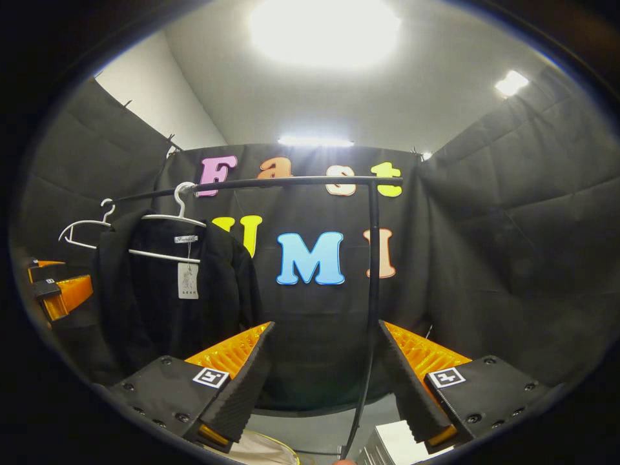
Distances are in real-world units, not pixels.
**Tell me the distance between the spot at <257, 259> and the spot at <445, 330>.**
Approx. 1024 mm

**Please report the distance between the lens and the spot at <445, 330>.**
Approx. 717 mm

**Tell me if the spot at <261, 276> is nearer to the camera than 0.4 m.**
No

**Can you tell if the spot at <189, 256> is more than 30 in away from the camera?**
No

